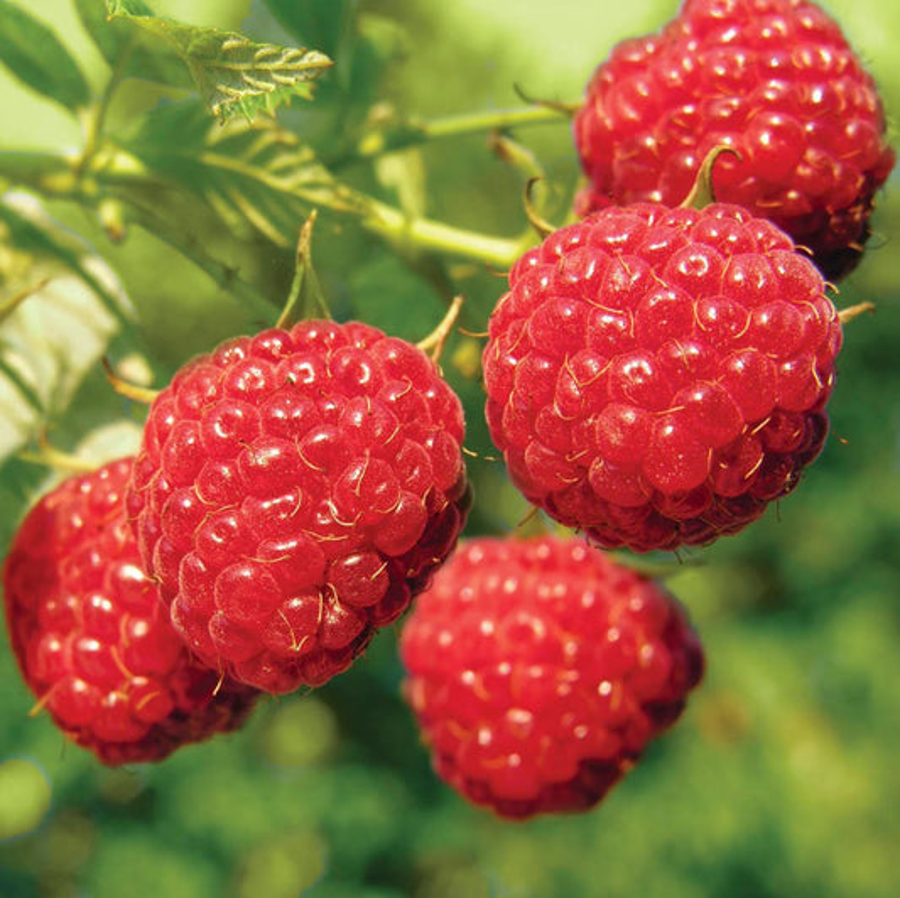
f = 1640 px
Depth comparison of the green leaf seen at [238, 169] and the raspberry seen at [299, 497]: the farther is the green leaf.
Depth comparison of the point at [385, 115] and the point at [195, 412]: the farther is the point at [385, 115].
Depth comparison of the point at [735, 245] and the green stem seen at [450, 129]: the farther is the green stem seen at [450, 129].
Relative to the camera, the point at [336, 102] sits at a depth of 12.5 cm.
